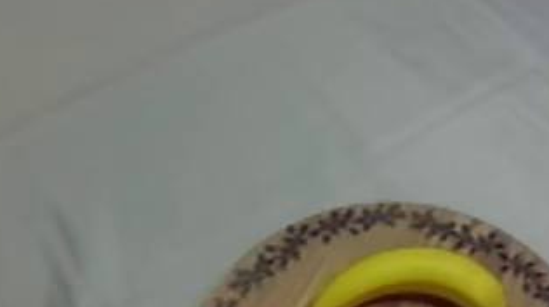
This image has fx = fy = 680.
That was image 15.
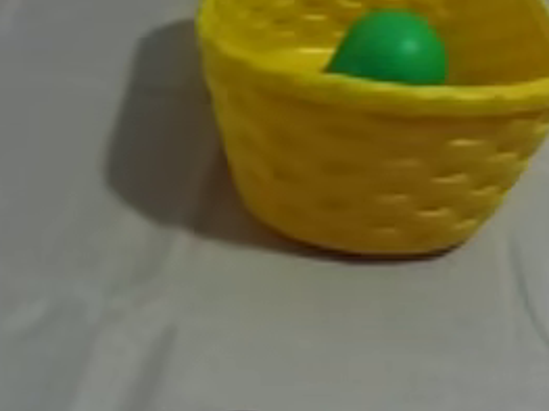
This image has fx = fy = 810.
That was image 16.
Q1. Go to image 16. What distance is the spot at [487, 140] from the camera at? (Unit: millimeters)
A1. 364 mm

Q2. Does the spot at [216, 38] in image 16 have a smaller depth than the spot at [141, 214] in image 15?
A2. yep

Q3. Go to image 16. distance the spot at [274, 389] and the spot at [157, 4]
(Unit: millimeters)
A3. 380 mm

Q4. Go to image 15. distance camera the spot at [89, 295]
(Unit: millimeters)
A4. 519 mm

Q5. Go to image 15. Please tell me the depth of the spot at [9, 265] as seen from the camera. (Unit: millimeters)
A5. 538 mm

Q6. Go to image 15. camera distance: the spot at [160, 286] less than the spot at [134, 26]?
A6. yep

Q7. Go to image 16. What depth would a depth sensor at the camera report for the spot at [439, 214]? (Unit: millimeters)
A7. 395 mm

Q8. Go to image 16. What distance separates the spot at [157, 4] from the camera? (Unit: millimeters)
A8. 631 mm

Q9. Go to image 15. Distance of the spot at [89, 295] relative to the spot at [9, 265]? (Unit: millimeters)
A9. 82 mm

